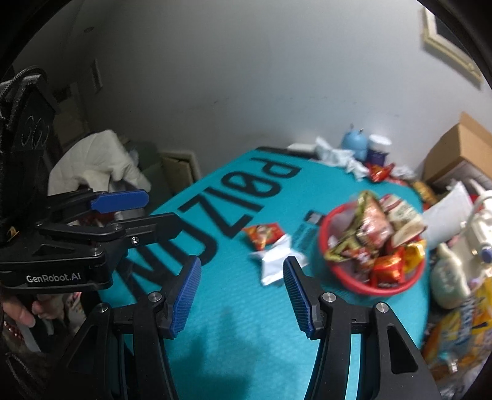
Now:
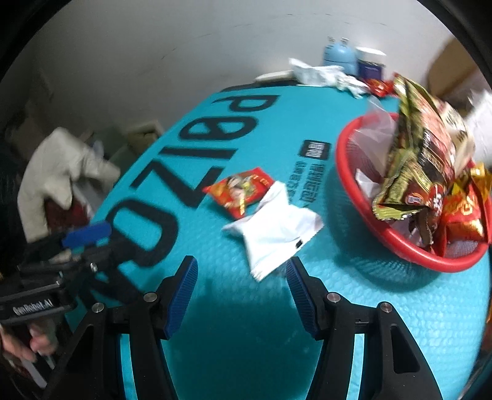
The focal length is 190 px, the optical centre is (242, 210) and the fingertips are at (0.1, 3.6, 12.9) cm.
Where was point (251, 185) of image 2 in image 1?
[271, 233]
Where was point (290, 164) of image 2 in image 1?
[296, 224]
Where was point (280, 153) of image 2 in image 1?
[292, 216]
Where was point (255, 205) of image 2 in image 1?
[271, 245]
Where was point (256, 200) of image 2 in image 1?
[272, 242]
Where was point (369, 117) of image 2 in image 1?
[347, 206]
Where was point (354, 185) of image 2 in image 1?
[326, 243]
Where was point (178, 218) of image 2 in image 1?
[217, 241]
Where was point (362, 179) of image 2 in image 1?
[332, 241]
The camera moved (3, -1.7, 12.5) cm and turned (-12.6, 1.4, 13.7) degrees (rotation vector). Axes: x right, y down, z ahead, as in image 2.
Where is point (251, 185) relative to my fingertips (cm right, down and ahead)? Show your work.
Same point in image 1: (271, 233)
Lens distortion: too large to triangulate
Estimated depth ≈ 18.4 cm
Right of the camera = (x - centre x) · depth / focal length = (251 - 242) · 18.4 / 190 = 0.9 cm
Down from the camera = (y - centre y) · depth / focal length = (185 - 210) · 18.4 / 190 = -2.4 cm
From the fingertips = (right, down, depth) - fingertips = (0.9, -2.4, 18.4) - (0.1, 3.6, 12.9) = (0.8, -6.0, 5.5) cm
Between the fingers? no
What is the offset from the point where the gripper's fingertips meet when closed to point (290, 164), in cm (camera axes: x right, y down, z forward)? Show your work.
Same point in image 1: (296, 224)
Lens distortion: small
Corrected for the turn = (296, 224) rotated by (12.6, -1.4, -13.7) degrees = (289, 170)
Disparity in y = 170 - 164 = 6 px, too small to triangulate
Estimated depth ≈ 21.9 cm
Right of the camera ≈ 5.8 cm
Down from the camera ≈ -5.5 cm
From the fingertips = (right, down, depth) - fingertips = (5.8, -5.5, 21.9) - (0.1, 3.6, 12.9) = (5.7, -9.1, 9.0) cm
Between the fingers? no
